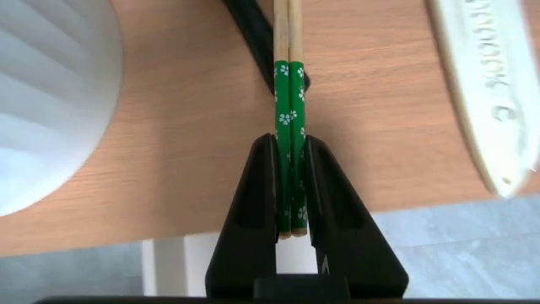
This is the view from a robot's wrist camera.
What is the depth value of the surface at 180,43?
Options: 156 millimetres | 336 millimetres | 73 millimetres
156 millimetres
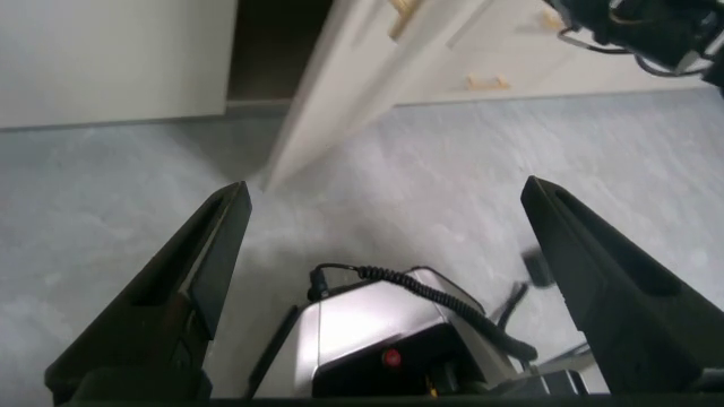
What is the depth value of the surface at 210,175?
Options: 1646 millimetres | 767 millimetres | 1124 millimetres | 523 millimetres
767 millimetres
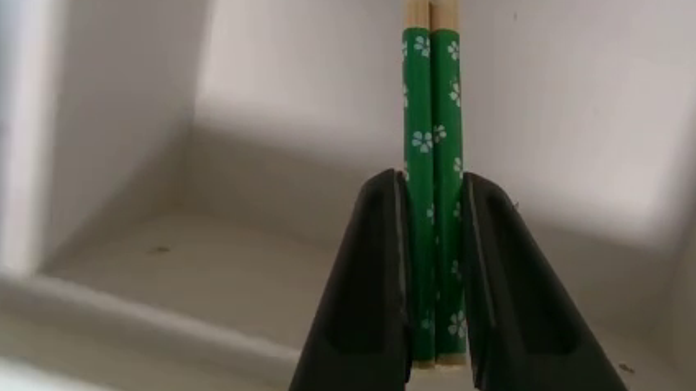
What is the depth value of the surface at 161,145?
Options: 164 millimetres | 323 millimetres | 452 millimetres | 230 millimetres
323 millimetres
